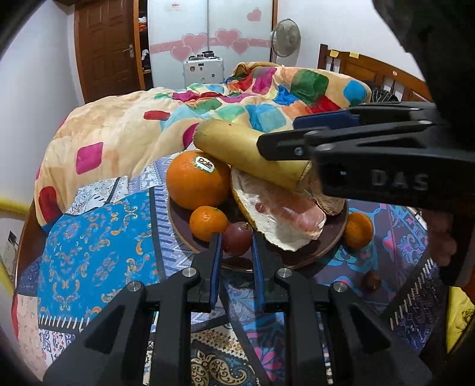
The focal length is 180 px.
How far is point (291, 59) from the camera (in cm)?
147.8
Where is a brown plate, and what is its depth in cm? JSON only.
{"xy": [334, 228], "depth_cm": 15.1}
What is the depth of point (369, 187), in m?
0.05
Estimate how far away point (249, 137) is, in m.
0.14
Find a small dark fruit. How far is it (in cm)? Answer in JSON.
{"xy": [371, 280], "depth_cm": 11.4}
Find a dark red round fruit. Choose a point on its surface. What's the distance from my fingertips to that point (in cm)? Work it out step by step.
Where the fingertips would meet: pixel (237, 239), depth ≈ 13.1 cm
Dark red round fruit: pixel (238, 235), depth ≈ 11.4 cm
Ahead = object depth - fingertip depth = 11.4 - 13.1 = -1.7 cm
Right of the fingertips ≈ 0.0 cm
Down from the fingertips ≈ -0.7 cm
Total distance = √(ahead² + right² + down²) = √((-1.7)² + 0.0² + (-0.7)²) = 1.8 cm
